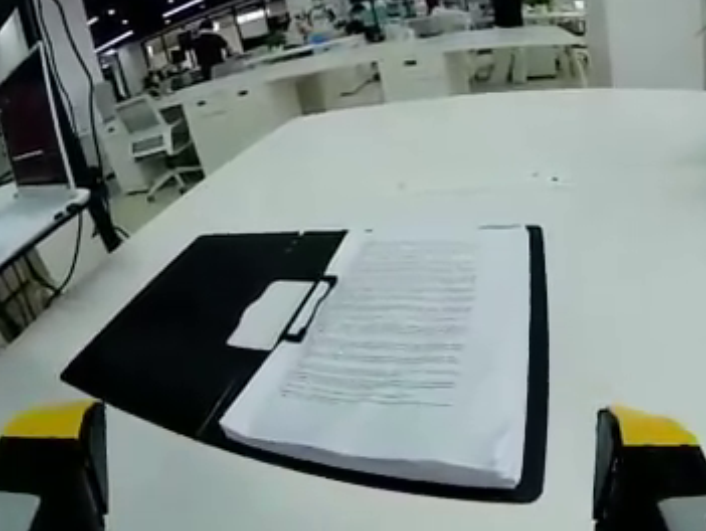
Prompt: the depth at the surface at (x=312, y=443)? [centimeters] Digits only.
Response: 26.9

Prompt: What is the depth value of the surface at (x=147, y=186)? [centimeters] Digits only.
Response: 331.3

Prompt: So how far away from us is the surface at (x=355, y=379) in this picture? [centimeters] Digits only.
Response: 31.4

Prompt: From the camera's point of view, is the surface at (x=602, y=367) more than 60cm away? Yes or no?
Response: No

